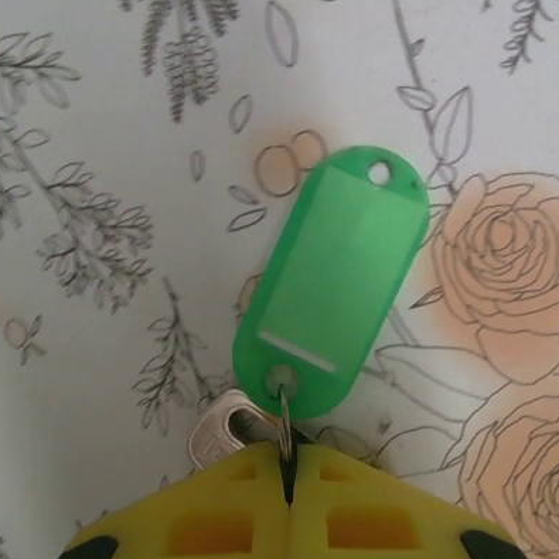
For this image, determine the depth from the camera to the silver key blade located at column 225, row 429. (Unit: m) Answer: 0.104
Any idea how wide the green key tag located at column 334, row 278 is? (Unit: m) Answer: 0.023
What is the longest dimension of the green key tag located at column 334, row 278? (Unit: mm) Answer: 49
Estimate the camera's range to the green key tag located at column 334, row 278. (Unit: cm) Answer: 9.4
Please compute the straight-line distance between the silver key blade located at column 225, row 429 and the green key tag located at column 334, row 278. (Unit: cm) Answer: 3.6
